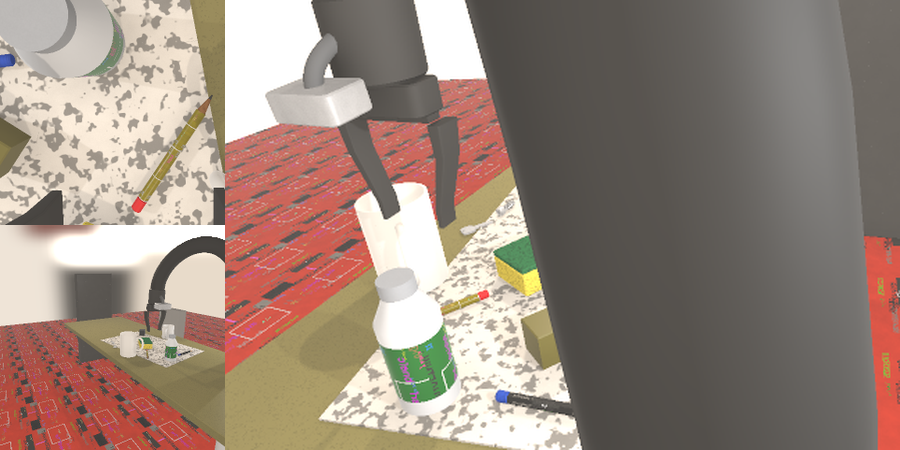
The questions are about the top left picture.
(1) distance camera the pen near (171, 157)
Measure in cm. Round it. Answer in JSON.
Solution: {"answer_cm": 23}
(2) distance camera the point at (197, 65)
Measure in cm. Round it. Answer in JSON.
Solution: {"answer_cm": 23}
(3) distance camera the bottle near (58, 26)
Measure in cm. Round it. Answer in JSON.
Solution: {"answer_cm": 12}
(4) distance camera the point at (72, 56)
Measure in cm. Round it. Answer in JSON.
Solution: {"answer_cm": 14}
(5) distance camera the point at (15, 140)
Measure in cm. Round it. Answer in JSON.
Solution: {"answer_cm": 23}
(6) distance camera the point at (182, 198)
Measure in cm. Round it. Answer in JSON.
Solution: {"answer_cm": 24}
